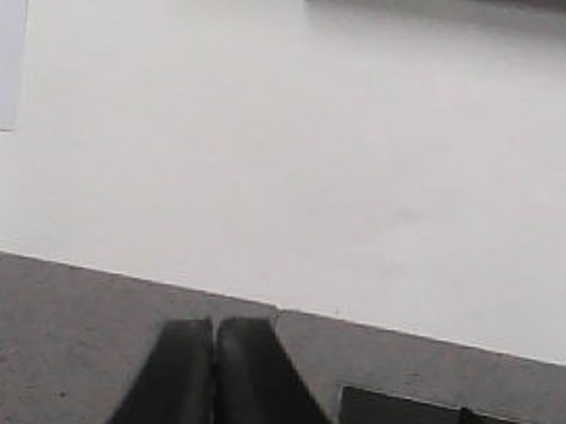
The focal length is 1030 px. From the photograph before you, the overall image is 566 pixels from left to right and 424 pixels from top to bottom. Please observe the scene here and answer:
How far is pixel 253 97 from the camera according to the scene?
80.7 cm

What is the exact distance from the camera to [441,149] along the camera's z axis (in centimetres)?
80.5

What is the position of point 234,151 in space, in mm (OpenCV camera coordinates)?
(-37, -49, 825)

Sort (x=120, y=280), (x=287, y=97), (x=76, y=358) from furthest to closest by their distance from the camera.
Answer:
(x=120, y=280), (x=287, y=97), (x=76, y=358)

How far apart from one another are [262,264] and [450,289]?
0.500ft

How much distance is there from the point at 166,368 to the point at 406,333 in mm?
770

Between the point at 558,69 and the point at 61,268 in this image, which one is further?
the point at 61,268

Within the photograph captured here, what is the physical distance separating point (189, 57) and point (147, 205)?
13.3 cm

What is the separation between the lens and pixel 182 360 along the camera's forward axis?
10.4 centimetres

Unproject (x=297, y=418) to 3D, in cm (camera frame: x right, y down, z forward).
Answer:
(0.1, 1.8, 9.4)

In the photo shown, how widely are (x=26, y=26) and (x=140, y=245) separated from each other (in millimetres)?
205

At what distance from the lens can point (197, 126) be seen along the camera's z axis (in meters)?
0.821

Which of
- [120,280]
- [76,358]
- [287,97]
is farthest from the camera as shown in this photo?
[120,280]

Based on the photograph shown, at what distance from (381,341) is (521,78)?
23.1 centimetres

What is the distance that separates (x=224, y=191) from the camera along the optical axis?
2.753ft

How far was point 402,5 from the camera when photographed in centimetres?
76.7

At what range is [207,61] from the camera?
80.0 cm

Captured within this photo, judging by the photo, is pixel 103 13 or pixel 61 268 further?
pixel 61 268

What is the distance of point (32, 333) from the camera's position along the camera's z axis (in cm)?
77.0

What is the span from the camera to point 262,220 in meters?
0.845

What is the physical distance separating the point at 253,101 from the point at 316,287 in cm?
16.5

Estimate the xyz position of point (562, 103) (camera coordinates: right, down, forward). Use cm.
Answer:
(20.9, -8.2, 78.1)
